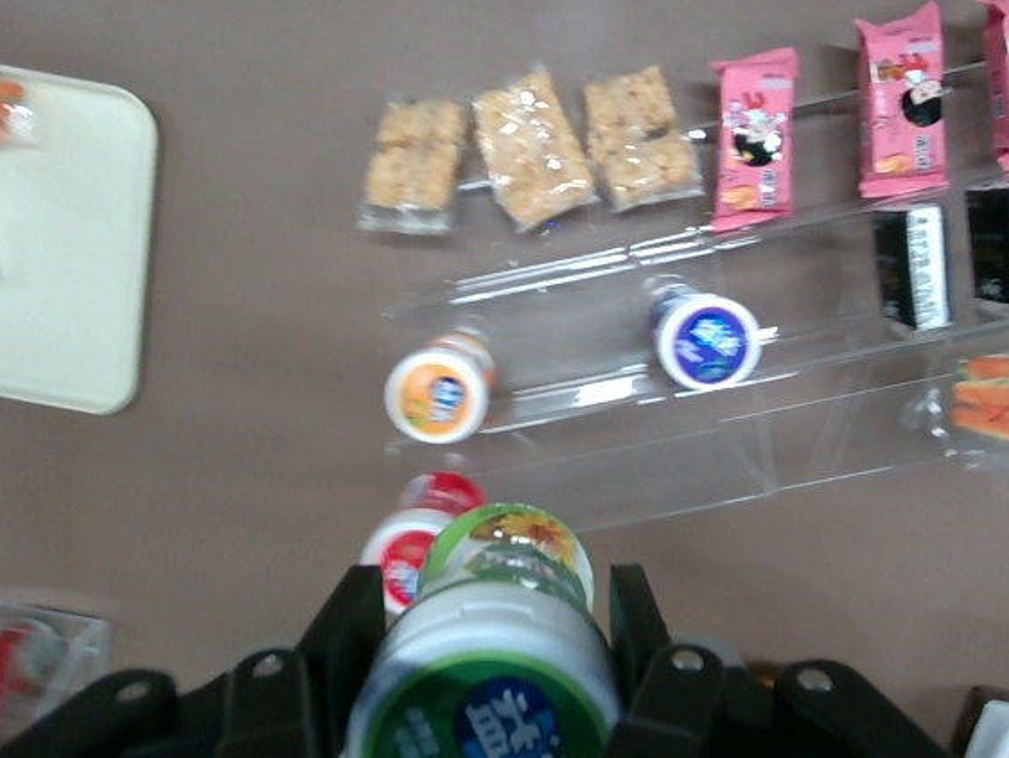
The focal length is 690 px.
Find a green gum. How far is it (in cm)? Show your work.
Location: (492, 667)
Opposite edges: (383, 643), (607, 643)
Apparent span = 607 - 383 = 224 px
Real span: about 4.2 cm
Depth = focal length * real span / apparent span = 690 * 4.2 / 224 = 12.9 cm
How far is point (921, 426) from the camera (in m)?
0.569
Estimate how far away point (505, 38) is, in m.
0.532
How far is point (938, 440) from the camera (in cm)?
57.0
